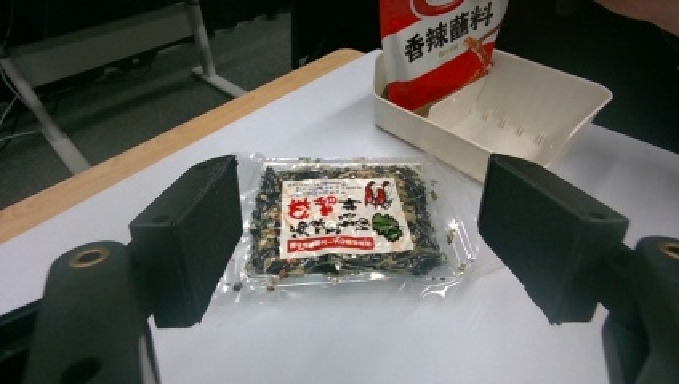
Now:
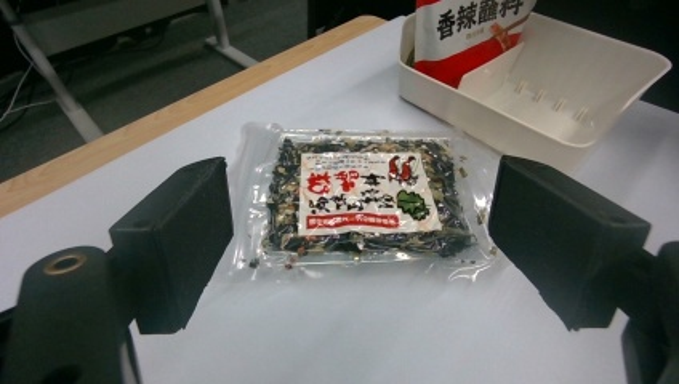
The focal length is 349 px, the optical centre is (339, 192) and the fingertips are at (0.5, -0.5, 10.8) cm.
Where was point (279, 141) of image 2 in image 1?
[261, 170]
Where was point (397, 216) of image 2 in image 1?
[373, 238]
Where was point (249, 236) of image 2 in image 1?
[233, 260]
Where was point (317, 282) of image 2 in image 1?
[298, 302]
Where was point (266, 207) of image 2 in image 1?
[249, 232]
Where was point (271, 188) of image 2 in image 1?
[254, 214]
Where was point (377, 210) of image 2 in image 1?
[353, 233]
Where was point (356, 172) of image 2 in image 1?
[334, 197]
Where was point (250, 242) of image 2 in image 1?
[234, 266]
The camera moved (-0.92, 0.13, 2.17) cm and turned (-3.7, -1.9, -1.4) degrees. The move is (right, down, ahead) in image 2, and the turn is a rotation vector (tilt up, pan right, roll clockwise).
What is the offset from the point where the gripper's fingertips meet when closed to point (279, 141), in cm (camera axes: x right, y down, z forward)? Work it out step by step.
Same point in image 1: (261, 170)
Lens distortion: small
With the camera's turn undone = (261, 170) rotated by (3.7, 1.9, 1.4) degrees = (273, 146)
Parallax in x = 273 - 279 = -6 px, too small to triangulate
Depth ~ 36.3 cm
Right of the camera = (x - centre x) * depth / focal length = (279 - 339) * 36.3 / 349 = -6.2 cm
Down from the camera = (y - centre y) * depth / focal length = (141 - 192) * 36.3 / 349 = -5.3 cm
From the fingertips = (right, down, depth) - fingertips = (-6.2, -5.3, 36.3) - (0.5, -0.5, 10.8) = (-6.7, -4.8, 25.5) cm
Between the fingers? no
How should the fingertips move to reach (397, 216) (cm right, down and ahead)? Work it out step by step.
Same point in image 1: (373, 238)
Lens distortion: small, but the shift is too small to rely on once the turn is undone
Depth ~ 29.5 cm
Right of the camera = (x - centre x) * depth / focal length = (397 - 339) * 29.5 / 349 = 4.9 cm
Down from the camera = (y - centre y) * depth / focal length = (216 - 192) * 29.5 / 349 = 2.0 cm
From the fingertips = (right, down, depth) - fingertips = (4.9, 2.0, 29.5) - (0.5, -0.5, 10.8) = (4.4, 2.5, 18.7) cm
Between the fingers? no
